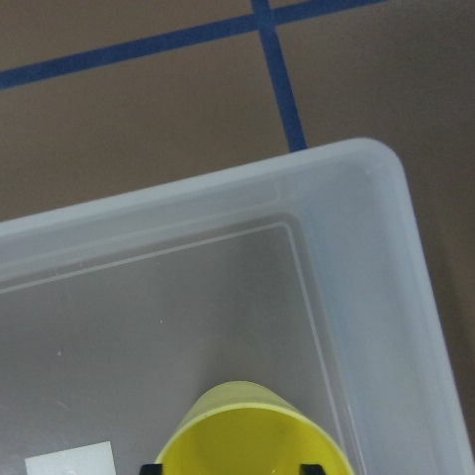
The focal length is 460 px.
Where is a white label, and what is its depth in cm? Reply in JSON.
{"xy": [71, 460], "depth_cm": 24.0}
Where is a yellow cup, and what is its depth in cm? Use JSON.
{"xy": [248, 435], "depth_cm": 23.1}
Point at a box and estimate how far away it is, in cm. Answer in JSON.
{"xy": [377, 247], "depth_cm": 17.2}
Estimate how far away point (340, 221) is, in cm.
20.2
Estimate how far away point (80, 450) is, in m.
0.241
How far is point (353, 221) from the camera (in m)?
0.188
